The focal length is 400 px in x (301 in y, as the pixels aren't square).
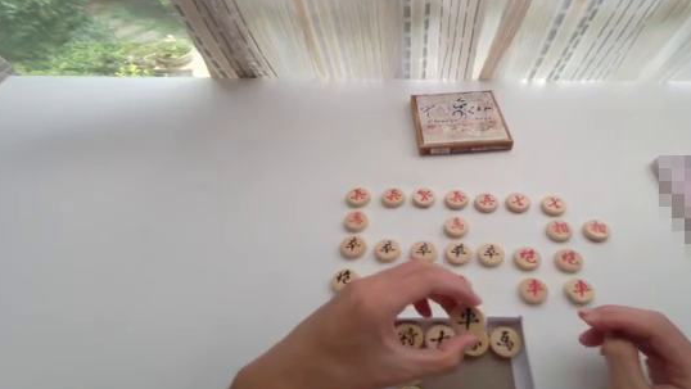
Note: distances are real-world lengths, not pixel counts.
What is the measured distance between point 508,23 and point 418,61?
0.509ft

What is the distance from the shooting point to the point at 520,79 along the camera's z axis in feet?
1.78

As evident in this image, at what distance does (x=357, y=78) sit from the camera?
1.905ft

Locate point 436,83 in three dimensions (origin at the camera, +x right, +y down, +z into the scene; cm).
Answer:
(13.9, -22.2, 56.9)

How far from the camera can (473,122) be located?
0.48m

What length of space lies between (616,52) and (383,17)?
13.02 inches

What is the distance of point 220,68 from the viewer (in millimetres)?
591

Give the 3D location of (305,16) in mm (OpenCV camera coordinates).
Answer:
(-53, -285, 446)

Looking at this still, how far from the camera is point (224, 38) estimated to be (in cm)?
51.0

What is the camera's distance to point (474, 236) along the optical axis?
428 millimetres

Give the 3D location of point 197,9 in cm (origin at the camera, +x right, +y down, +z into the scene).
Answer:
(-18.5, -29.6, 45.8)

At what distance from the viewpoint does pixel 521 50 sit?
1.578ft

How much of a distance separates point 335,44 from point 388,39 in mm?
74

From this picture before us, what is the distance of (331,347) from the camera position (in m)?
0.30

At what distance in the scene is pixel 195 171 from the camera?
53.4cm
